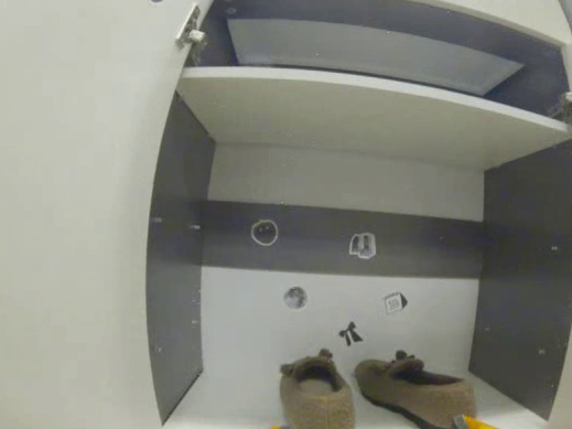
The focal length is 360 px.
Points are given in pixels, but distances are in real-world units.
<question>How far is it from the spot at pixel (463, 266) over to the spot at pixel (213, 332)? Roughly is fine.</question>
<answer>The vector from the spot at pixel (463, 266) to the spot at pixel (213, 332) has a length of 469 mm.</answer>
<question>Give me the range from the camera to the spot at pixel (251, 233). Roughly is fine.</question>
<answer>From the lens, the spot at pixel (251, 233) is about 581 mm away.</answer>
<question>the spot at pixel (408, 44) or the spot at pixel (395, 153) nearer to camera</question>
<answer>Measured from the camera, the closer of the spot at pixel (408, 44) and the spot at pixel (395, 153) is the spot at pixel (408, 44).</answer>
<question>In this picture, how far from the camera is the spot at pixel (213, 332)? Roughly is fine.</question>
<answer>The camera is separated from the spot at pixel (213, 332) by 562 mm.</answer>
<question>Depth order question: does the spot at pixel (557, 231) come after the spot at pixel (374, 401) going away from the camera?</question>
<answer>nope</answer>
<question>distance camera the spot at pixel (463, 266)
Roughly is fine.</question>
<answer>In camera coordinates, the spot at pixel (463, 266) has a depth of 577 mm.</answer>
